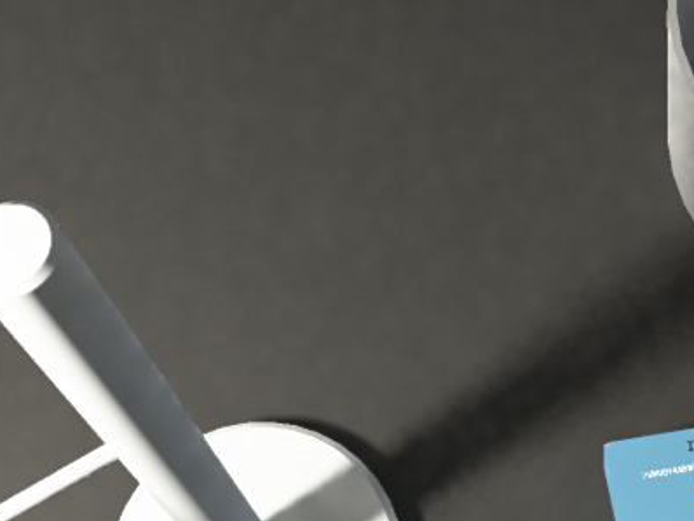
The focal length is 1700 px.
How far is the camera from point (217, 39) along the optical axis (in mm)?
719

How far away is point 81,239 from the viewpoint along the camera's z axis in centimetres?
68.8

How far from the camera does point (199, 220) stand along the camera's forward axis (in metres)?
0.68

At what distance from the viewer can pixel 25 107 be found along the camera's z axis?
0.72m

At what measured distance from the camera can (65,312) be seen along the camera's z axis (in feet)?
1.22

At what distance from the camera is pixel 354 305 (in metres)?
0.66
